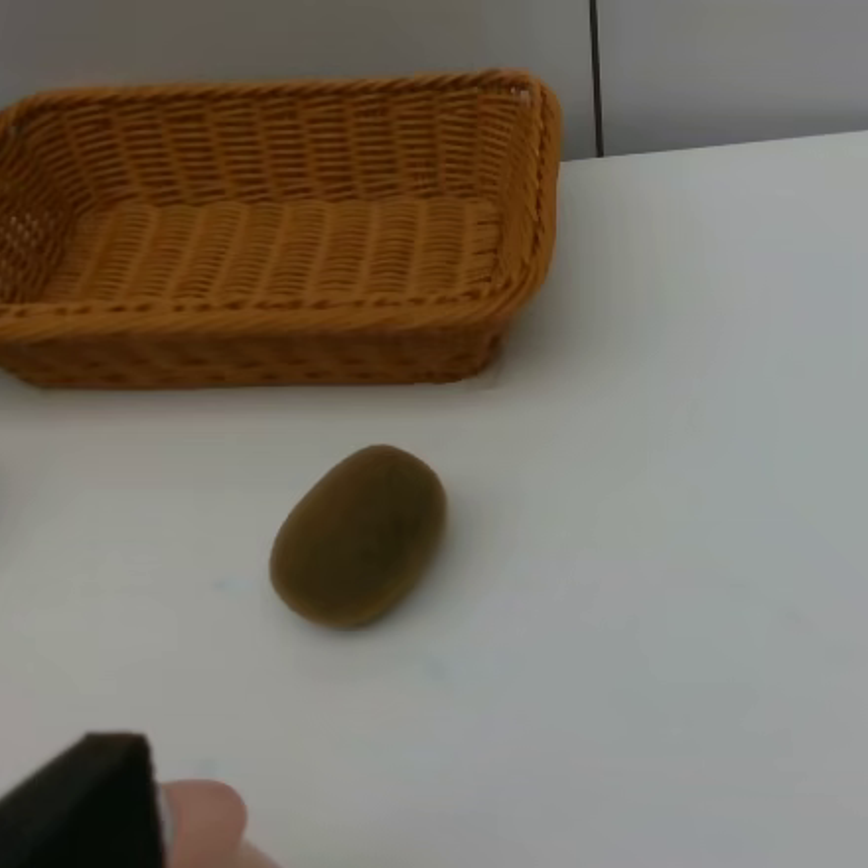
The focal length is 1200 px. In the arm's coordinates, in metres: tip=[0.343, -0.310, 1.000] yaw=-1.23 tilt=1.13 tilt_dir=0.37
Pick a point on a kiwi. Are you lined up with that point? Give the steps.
Kiwi: pixel (358, 537)
Where the gripper would land if lowered straight down: below the picture
Error right in the picture ≈ -0.078 m
Error up in the picture ≈ 0.230 m
Picture right, in the arm's axes = (cos(yaw), sin(yaw)) = (cos(-1.23), sin(-1.23)) = (0.334, -0.942)
Picture up, in the arm's axes = (-sin(yaw), cos(yaw)) = (0.942, 0.334)
Move = error right × picture right + error up × picture up = -0.078 × (0.334, -0.942) + 0.230 × (0.942, 0.334) = (0.191, 0.150) m
New position = tip + move = (0.343, -0.310) + (0.191, 0.150) = (0.534, -0.160) m
Distance to move = √(0.191² + 0.150²) = 0.243 m
Lined up (within 0.02 m)? 0.243 ≥ 0.02, so no
